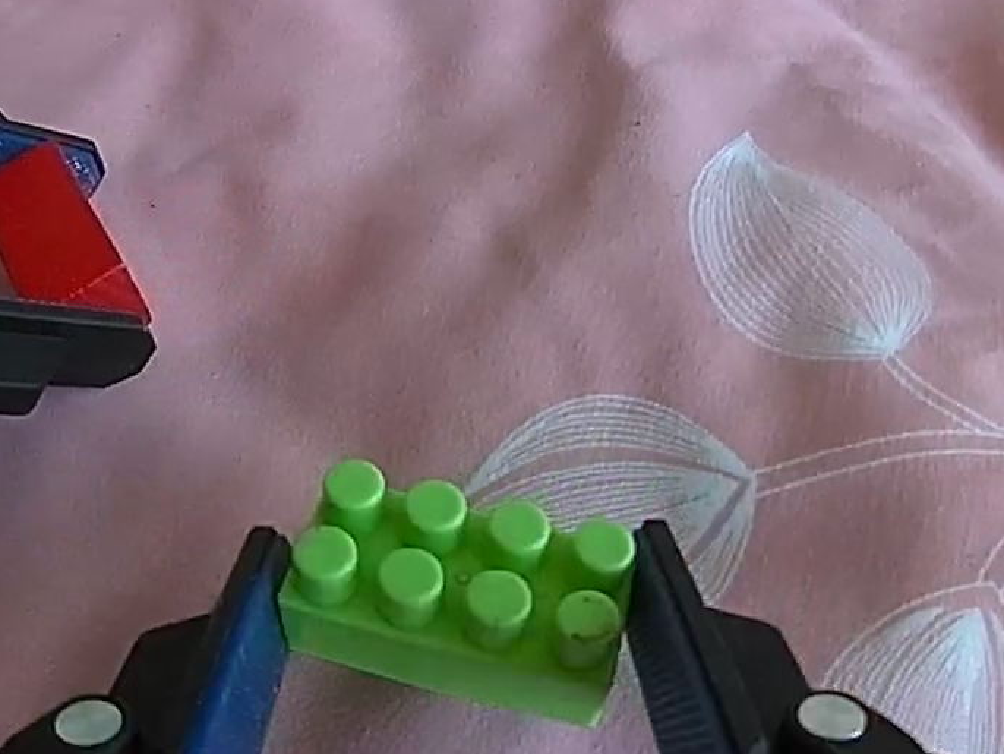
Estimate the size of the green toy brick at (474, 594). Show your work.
True size ≈ 3.9 cm
Endpoints: (292, 549), (622, 631)
Apparent size = √((622 − 292)² + (631 − 549)²) = 340 px
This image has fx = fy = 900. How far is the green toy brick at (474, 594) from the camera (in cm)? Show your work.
Depth = focal length × true size ÷ apparent size = 900 × 3.9 ÷ 340 = 10.3 cm
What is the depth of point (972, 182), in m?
0.181
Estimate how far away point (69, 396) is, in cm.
16.3
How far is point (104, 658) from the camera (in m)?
0.132
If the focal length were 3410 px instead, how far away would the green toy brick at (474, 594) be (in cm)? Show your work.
Depth = focal length × true size ÷ apparent size = 3410 × 3.9 ÷ 340 = 39.1 cm
